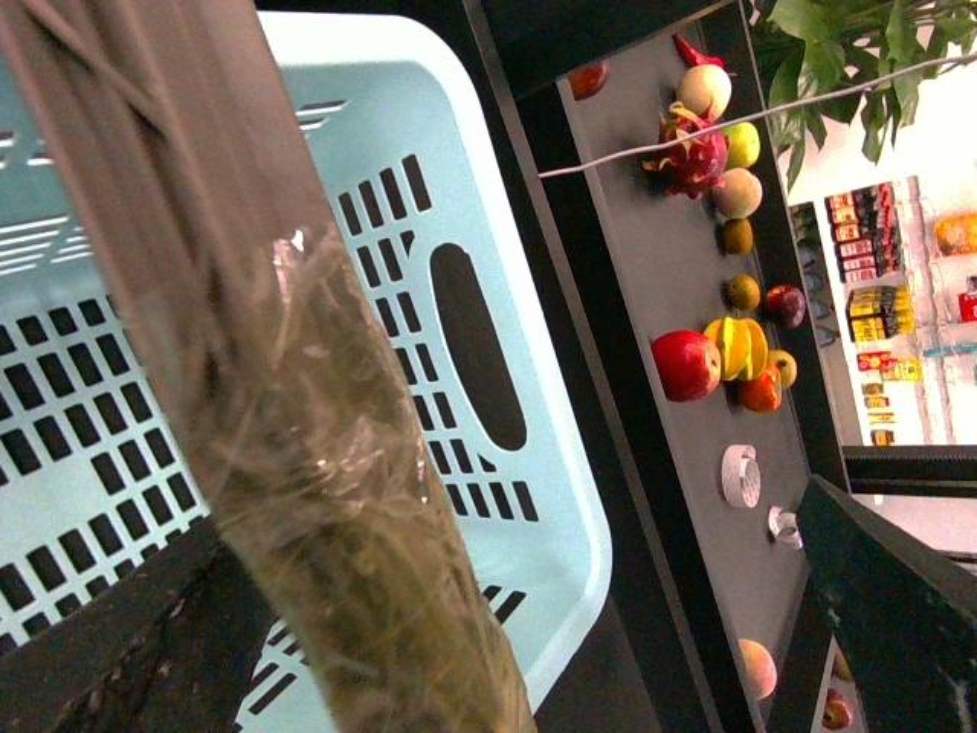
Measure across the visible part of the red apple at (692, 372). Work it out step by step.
Real size ≈ 9.4 cm
Opposite edges: (679, 331), (700, 398)
Size in pixels = √((700 - 679)² + (398 - 331)²) = 70 px
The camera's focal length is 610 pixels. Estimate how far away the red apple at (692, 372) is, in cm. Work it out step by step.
Distance from the camera = focal length · real size / size in pixels = 610 · 9.4 / 70 = 81.9 cm
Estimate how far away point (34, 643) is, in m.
0.064
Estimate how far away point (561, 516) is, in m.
0.323
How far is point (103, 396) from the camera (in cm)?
31.5
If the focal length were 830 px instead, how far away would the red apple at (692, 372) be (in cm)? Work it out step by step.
Distance from the camera = focal length · real size / size in pixels = 830 · 9.4 / 70 = 111.5 cm
